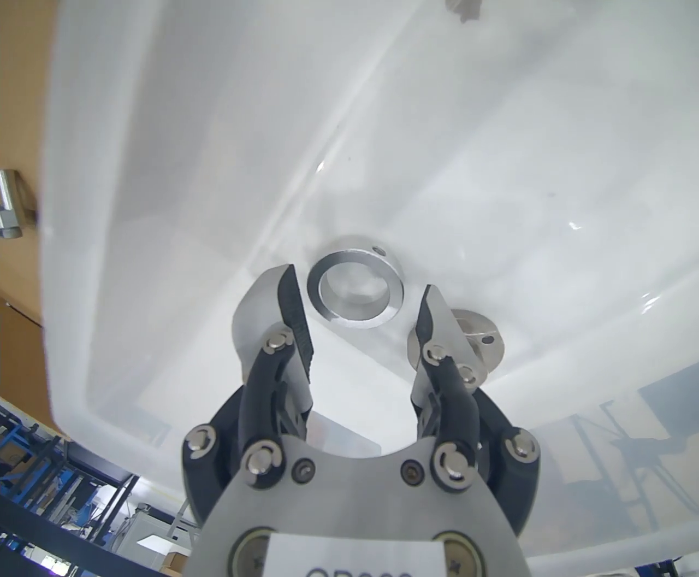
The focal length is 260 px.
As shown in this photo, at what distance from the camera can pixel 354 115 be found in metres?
0.10

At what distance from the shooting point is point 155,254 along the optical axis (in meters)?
0.15

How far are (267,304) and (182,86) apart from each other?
0.316 ft

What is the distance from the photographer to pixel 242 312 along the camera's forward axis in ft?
0.32

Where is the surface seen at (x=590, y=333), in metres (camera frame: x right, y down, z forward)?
(0.137, 0.024, 0.140)

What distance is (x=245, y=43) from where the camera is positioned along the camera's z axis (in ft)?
0.30

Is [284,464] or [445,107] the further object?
[445,107]

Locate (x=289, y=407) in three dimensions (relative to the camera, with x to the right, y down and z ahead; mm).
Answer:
(-19, 39, 85)

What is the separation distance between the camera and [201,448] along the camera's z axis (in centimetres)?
7.2

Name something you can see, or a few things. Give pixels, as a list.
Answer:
- ring (353, 321)

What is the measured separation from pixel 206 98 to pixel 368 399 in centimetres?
20.9

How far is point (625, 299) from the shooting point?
126 mm

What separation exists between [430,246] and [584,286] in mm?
81

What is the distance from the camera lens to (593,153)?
3.64 inches

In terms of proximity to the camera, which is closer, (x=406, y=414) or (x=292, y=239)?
(x=292, y=239)

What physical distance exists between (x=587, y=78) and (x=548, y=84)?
0.53 inches

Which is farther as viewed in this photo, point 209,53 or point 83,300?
point 83,300

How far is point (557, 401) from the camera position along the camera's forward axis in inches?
6.77
